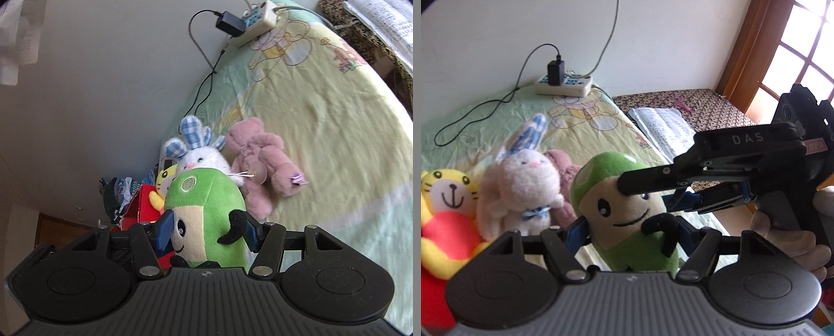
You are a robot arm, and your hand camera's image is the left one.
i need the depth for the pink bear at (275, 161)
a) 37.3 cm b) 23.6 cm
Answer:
b
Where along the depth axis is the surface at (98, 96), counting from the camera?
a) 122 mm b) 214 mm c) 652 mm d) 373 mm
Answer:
c
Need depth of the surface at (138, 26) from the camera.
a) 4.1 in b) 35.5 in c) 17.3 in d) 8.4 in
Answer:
c
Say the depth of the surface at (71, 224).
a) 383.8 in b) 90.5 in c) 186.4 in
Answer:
b
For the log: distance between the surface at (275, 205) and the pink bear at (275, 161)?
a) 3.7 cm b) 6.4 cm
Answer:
b
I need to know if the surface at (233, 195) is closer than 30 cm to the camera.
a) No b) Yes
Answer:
b
